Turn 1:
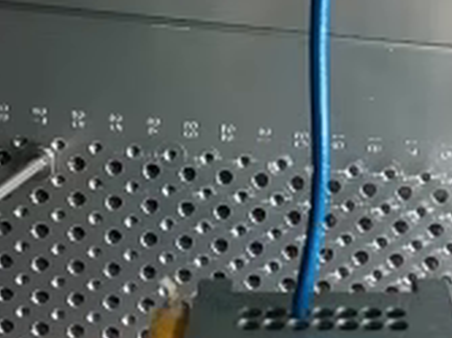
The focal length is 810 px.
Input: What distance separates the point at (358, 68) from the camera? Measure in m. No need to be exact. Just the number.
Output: 0.43
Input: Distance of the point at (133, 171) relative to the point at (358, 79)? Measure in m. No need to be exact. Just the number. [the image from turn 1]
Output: 0.13
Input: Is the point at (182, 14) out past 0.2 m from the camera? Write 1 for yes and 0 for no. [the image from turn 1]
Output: 1
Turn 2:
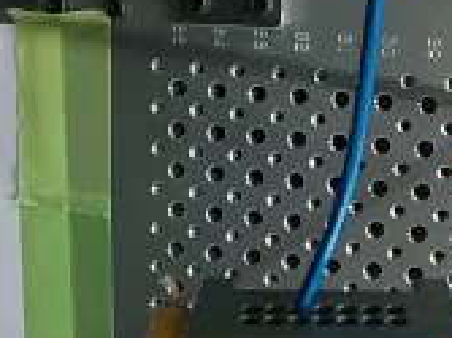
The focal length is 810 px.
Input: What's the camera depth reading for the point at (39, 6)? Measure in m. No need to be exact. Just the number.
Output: 0.41
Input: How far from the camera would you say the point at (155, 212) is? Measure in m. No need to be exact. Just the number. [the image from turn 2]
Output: 0.41
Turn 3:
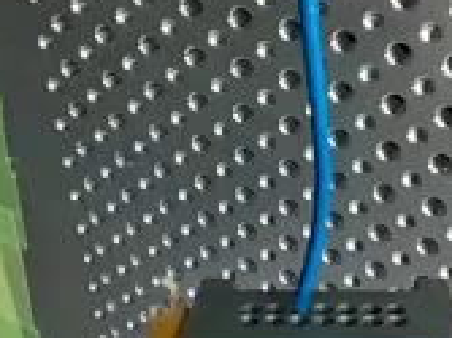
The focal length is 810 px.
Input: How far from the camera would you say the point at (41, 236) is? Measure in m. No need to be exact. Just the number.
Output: 0.43
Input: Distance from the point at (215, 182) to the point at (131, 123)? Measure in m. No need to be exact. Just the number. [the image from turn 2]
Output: 0.05
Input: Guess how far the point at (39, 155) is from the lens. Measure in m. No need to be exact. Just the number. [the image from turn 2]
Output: 0.43
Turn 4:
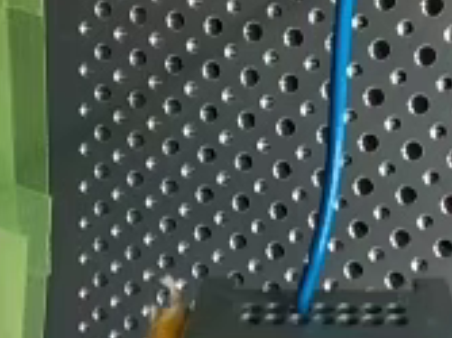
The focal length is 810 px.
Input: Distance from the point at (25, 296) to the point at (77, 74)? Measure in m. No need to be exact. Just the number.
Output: 0.13
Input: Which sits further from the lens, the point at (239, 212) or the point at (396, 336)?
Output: point at (239, 212)
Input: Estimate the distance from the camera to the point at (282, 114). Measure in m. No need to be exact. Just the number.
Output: 0.37
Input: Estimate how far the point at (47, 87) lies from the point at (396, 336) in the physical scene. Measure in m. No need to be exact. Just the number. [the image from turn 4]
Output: 0.34
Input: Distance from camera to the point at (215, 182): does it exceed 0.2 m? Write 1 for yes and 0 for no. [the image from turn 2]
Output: 1
